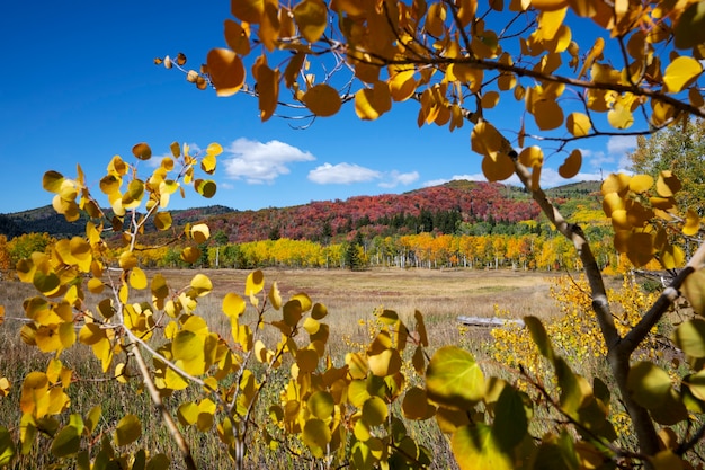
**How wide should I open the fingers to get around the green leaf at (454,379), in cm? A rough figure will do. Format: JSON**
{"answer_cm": 5}

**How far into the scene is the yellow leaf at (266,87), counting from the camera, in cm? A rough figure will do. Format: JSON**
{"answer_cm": 35}

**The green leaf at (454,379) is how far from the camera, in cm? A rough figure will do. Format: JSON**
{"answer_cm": 36}

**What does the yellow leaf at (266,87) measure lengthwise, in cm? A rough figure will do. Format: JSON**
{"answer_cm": 5}

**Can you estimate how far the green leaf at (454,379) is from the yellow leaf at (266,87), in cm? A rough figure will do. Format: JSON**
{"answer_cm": 27}

